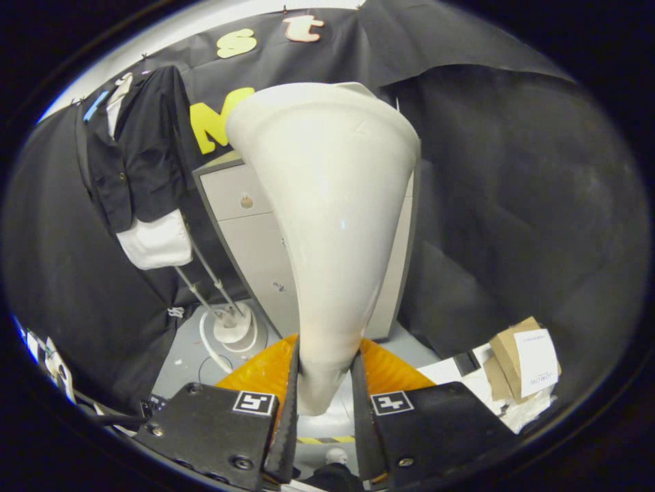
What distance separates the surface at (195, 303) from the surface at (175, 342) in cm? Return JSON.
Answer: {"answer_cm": 7.6}
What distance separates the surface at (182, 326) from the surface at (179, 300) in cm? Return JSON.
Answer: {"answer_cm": 4.4}
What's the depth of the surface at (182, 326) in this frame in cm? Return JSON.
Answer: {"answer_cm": 21.6}
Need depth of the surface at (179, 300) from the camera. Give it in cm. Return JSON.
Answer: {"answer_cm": 23.8}
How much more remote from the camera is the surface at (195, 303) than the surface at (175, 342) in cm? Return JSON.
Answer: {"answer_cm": 6.3}
